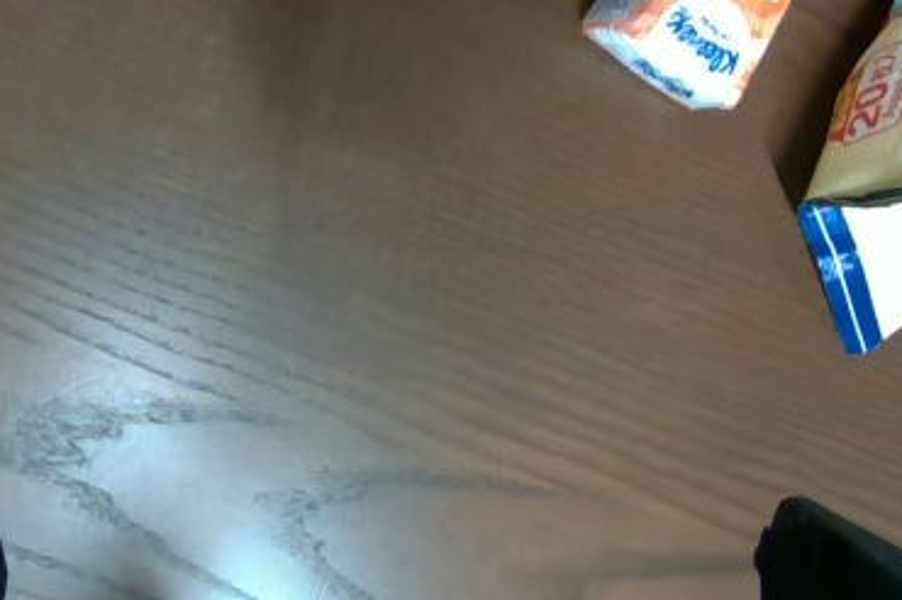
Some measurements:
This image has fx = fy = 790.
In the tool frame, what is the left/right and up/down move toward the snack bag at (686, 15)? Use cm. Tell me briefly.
Shift 9.8 centimeters to the right and 3.4 centimeters up.
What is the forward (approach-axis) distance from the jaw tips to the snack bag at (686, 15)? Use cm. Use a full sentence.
Ignoring sideways offset, the snack bag at (686, 15) is ahead of the fingertips along the approach axis by 18.6 centimeters.
